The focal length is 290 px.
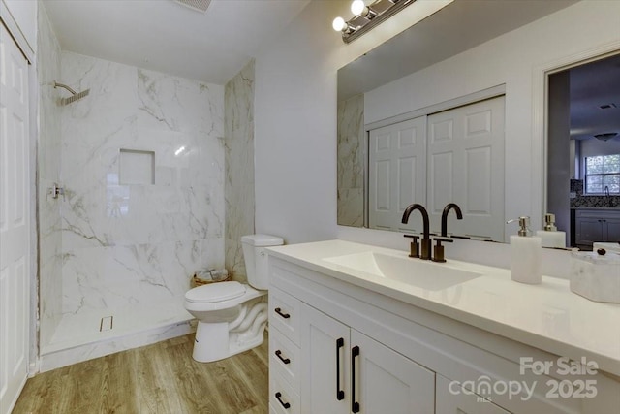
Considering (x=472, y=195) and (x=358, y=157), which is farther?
(x=358, y=157)

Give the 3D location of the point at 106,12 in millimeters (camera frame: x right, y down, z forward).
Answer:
(-1434, -1369, 2016)

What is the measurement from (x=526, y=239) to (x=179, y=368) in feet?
6.96

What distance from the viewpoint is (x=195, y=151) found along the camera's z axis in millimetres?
3219

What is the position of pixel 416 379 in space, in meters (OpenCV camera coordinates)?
(0.27, 0.44, 0.73)

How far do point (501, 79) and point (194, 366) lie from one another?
234 cm

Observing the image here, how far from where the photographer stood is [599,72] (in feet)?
2.74

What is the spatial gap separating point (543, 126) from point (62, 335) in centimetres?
315

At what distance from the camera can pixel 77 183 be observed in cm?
263

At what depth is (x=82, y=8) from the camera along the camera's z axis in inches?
77.8

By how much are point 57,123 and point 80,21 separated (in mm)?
836

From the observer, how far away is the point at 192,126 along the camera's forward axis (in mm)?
3195

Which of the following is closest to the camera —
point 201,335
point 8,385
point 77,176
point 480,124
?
point 480,124

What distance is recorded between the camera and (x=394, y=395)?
792mm

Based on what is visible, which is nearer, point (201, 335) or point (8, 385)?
point (8, 385)

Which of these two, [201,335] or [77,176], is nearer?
[201,335]

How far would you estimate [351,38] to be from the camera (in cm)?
157

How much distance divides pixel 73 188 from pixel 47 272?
0.86 meters

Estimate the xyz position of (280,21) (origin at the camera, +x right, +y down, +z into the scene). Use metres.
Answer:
(-0.22, -1.37, 2.12)

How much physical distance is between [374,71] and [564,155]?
3.11ft

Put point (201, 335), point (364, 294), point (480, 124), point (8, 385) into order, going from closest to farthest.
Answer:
point (364, 294)
point (480, 124)
point (8, 385)
point (201, 335)

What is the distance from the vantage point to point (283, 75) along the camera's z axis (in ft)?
7.25

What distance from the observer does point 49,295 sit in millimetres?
2146
